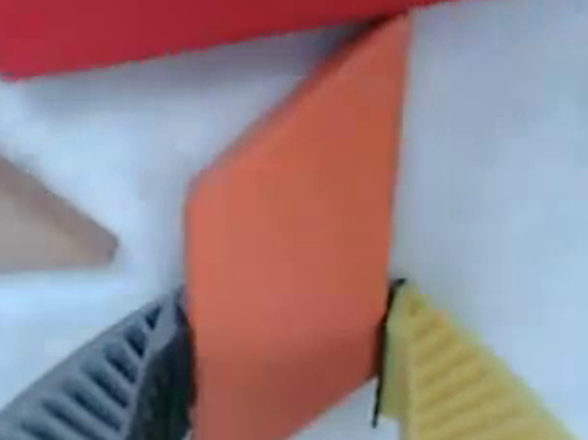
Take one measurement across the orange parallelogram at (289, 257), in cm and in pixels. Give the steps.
Physical span ≈ 2.6 cm
Endpoints: (183, 248), (387, 267)
Span in pixels = √((387 - 183)² + (267 - 248)²) = 205 px
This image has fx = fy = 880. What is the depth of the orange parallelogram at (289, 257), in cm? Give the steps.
Distance = focal length · physical span / span in pixels = 880 · 2.6 / 205 = 11.2 cm
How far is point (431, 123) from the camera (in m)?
0.109
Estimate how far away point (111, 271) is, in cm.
11.9
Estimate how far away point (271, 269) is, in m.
0.107
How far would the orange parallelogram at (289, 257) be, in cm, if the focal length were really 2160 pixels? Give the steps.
Distance = focal length · physical span / span in pixels = 2160 · 2.6 / 205 = 27.4 cm
